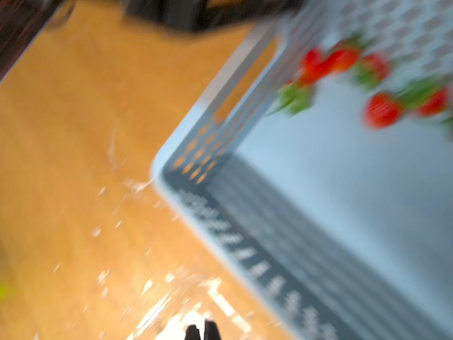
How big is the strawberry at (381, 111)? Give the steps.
Physical span ≈ 2.6 cm
Edges: (370, 100), (393, 123)
Span in the image = √((393 - 370)² + (123 - 100)²) = 33 px
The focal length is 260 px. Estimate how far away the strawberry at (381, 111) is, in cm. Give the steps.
Distance = focal length · physical span / span in the image = 260 · 2.6 / 33 = 20.5 cm
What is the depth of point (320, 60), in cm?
24.1
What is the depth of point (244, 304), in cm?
23.5
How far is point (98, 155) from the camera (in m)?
0.333
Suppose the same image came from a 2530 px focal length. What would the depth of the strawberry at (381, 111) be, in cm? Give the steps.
Distance = focal length · physical span / span in the image = 2530 · 2.6 / 33 = 199.3 cm
